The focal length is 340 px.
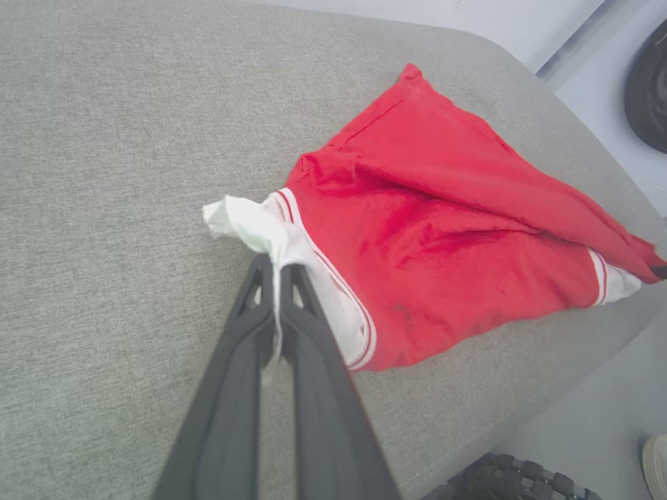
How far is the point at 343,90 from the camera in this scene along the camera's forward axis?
336 mm

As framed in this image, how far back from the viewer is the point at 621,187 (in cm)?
48.8

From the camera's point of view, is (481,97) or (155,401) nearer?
(155,401)

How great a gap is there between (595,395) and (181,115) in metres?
0.978

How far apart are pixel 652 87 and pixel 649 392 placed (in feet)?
2.615

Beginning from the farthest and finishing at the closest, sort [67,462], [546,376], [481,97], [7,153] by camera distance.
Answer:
[481,97] > [546,376] > [7,153] > [67,462]

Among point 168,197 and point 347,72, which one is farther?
point 347,72

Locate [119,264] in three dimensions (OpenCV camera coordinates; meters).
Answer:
(-0.121, 0.008, 0.181)

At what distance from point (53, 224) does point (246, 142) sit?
141 millimetres

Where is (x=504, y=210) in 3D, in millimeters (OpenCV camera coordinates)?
(140, -33, 296)

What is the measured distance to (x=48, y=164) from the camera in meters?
0.188

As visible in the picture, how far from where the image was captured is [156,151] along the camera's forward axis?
0.728 ft

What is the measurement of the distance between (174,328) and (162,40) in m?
0.266

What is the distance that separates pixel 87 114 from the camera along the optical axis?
0.214m

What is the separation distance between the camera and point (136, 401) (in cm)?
16.1

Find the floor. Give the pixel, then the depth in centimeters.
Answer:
[646, 389], 87.3 centimeters

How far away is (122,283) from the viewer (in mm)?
177

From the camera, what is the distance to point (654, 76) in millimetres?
947
